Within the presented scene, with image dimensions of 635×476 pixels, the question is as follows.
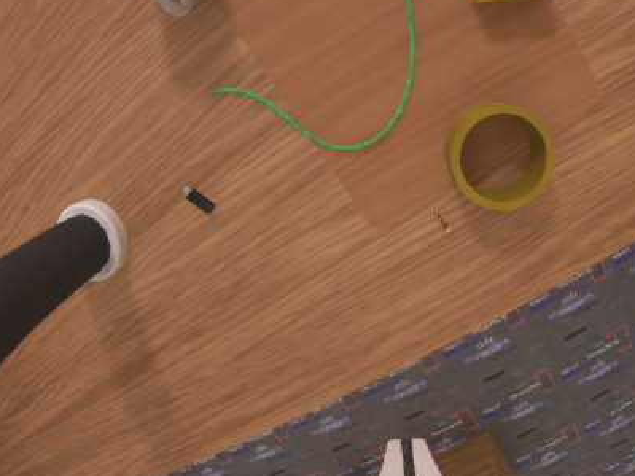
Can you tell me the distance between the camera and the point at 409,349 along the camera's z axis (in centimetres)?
48.3

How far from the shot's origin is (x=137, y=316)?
51.9cm

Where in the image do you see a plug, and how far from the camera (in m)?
(199, 199), 0.456 m

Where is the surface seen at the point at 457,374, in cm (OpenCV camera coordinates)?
(47.6, 46.7, 149.7)

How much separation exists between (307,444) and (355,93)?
1.577 m

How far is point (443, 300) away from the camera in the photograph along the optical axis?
1.510ft

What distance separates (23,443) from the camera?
646 millimetres

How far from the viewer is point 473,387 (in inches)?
59.27

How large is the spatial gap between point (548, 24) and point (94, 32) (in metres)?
0.443

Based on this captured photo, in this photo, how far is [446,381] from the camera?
1.511m

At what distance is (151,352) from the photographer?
20.98 inches

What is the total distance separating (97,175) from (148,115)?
0.092m

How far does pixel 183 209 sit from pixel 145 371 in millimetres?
222

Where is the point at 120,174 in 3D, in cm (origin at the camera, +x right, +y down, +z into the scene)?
(-21.0, -7.0, 46.7)

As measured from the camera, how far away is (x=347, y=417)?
1615 mm
